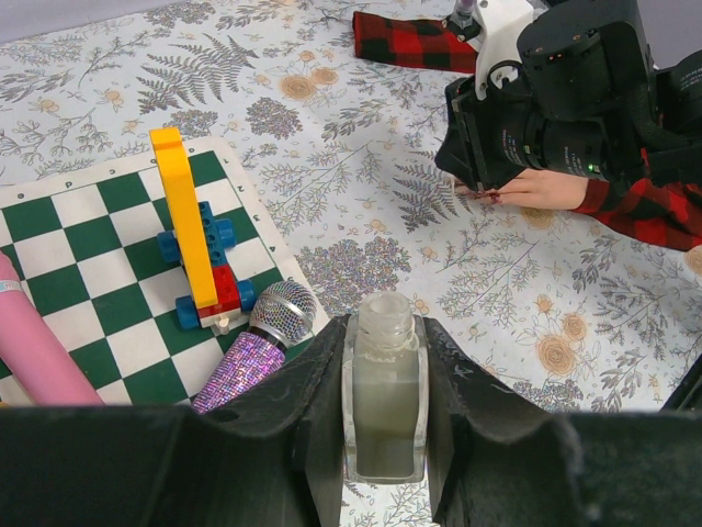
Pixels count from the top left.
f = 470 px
Need the farther of the yellow-and-blue block build seen at <189, 225> and the glittery purple microphone seen at <253, 349> from the camera.
Answer: the glittery purple microphone
Need the farther of the pink rounded stick seen at <2, 318> and the green-and-white checked mat seen at <91, 235> from the camera.
Answer: the green-and-white checked mat
Need the farther of the spot at <470, 60> and the spot at <63, 389> from the camera.
Answer: the spot at <470, 60>
Need the farther of the spot at <589, 112> and the spot at <150, 347> from the camera.
Answer: the spot at <150, 347>
